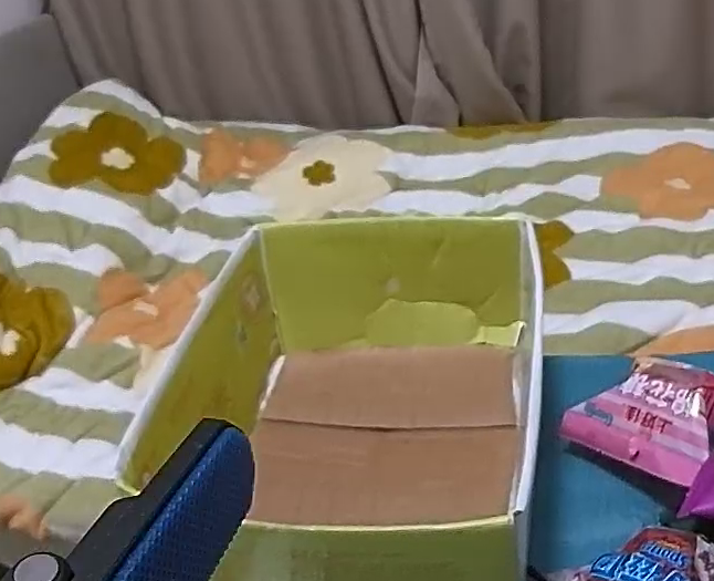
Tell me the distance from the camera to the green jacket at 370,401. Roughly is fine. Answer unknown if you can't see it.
unknown
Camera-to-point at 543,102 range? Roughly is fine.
Estimated at 1.5 m.
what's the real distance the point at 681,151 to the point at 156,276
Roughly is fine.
The distance is about 1.1 m.
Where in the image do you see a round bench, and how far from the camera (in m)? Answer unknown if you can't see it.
unknown
